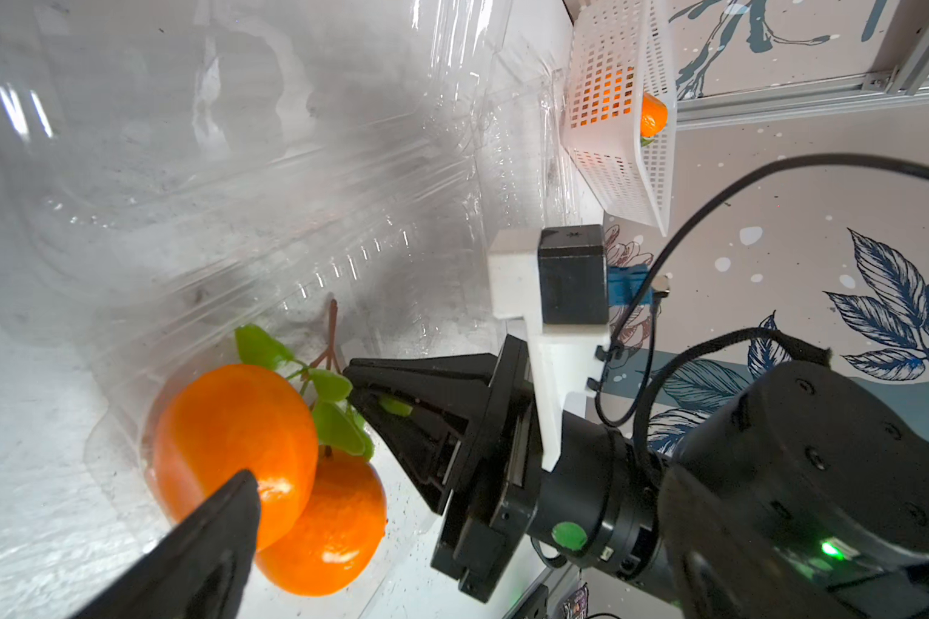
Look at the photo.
[request] What's the distance between the gripper's fingertips and the orange located at (235,423)? No need to be exact.
[reply] 9cm
